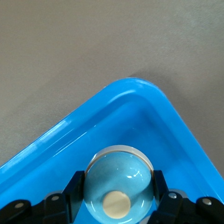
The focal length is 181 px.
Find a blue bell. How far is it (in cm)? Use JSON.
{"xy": [118, 179], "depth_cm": 12.9}
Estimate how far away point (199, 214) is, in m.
0.10
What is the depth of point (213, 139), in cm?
19.8
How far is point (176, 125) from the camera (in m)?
0.16
